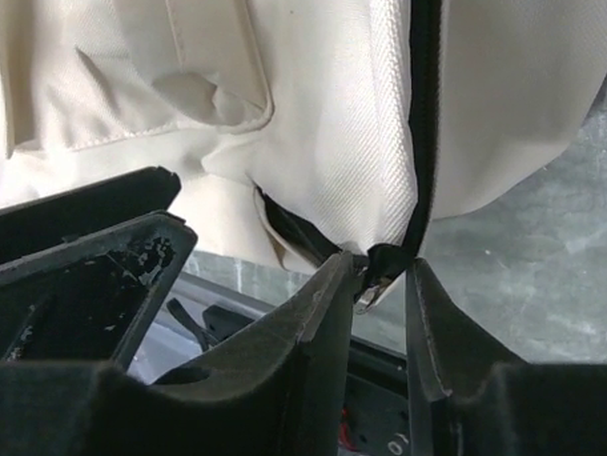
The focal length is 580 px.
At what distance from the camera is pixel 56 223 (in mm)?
238

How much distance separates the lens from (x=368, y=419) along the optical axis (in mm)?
364

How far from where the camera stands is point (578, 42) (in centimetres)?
14.2

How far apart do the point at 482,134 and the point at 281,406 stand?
117mm

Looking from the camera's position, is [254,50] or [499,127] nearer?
[499,127]

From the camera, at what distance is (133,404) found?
1.46 inches

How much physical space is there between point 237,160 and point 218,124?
0.02 metres

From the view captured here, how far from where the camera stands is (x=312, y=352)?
0.281 ft

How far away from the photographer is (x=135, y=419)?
0.123ft

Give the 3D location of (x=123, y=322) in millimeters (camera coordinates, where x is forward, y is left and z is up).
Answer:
(161, 46, -24)

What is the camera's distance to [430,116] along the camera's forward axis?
125mm

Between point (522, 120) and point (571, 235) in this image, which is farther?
point (571, 235)

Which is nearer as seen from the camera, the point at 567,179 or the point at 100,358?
the point at 100,358

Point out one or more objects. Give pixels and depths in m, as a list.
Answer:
- black zipper [423,51]: 0.118 m

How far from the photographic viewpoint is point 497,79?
0.481ft

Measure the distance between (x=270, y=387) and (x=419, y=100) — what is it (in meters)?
0.08

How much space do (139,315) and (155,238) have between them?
2.1 cm

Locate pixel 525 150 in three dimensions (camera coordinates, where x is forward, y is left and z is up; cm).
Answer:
(16.8, -6.8, 2.4)
